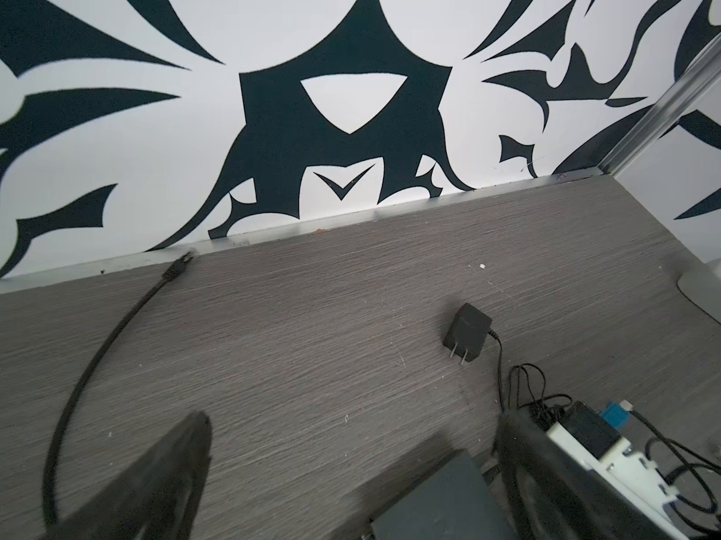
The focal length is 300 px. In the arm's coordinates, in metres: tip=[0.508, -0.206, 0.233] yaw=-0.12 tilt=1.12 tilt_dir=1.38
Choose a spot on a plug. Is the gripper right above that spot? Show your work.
Plug: at (470, 327)
Spot straight below the gripper: (309, 480)
Error right in the picture ≈ 0.171 m
Error up in the picture ≈ 0.132 m
Picture right, in the arm's axes = (cos(yaw), sin(yaw)) = (cos(-0.12), sin(-0.12)) = (0.993, -0.120)
Picture up, in the arm's axes = (-sin(yaw), cos(yaw)) = (0.120, 0.993)
Move = error right × picture right + error up × picture up = 0.171 × (0.993, -0.120) + 0.132 × (0.120, 0.993) = (0.186, 0.111) m
Goal = tip + move = (0.508, -0.206) + (0.186, 0.111) = (0.694, -0.095) m
Distance to move = √(0.186² + 0.111²) = 0.217 m
Lined up (within 0.02 m)? 0.217 ≥ 0.02, so no
